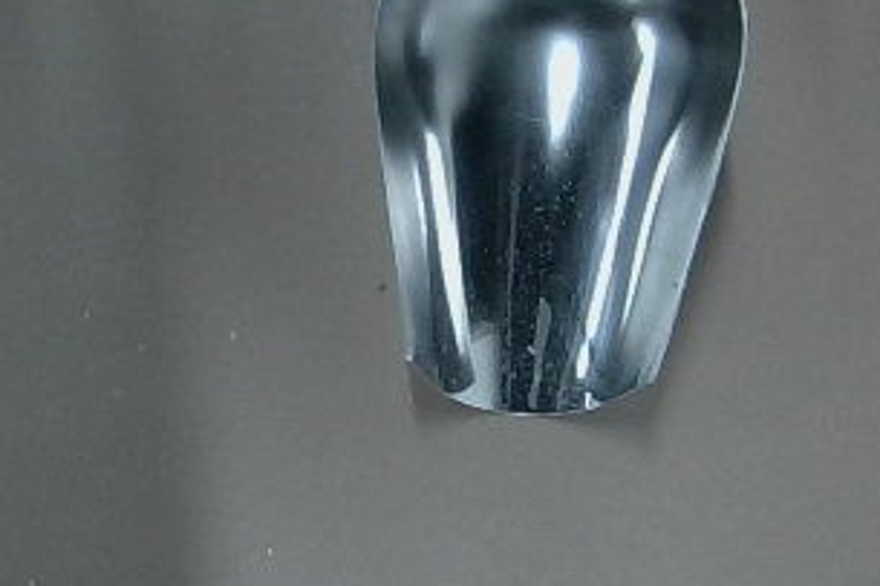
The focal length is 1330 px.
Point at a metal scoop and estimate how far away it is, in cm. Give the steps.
Pixel: (561, 12)
Edge pixels: (376, 53), (742, 53)
Apparent size = 742 − 376 = 366 px
Real size ≈ 9.4 cm
Distance = focal length × real size ÷ apparent size = 1330 × 9.4 ÷ 366 = 34.2 cm
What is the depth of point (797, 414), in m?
0.376
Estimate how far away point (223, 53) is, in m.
0.387
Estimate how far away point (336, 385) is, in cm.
38.4
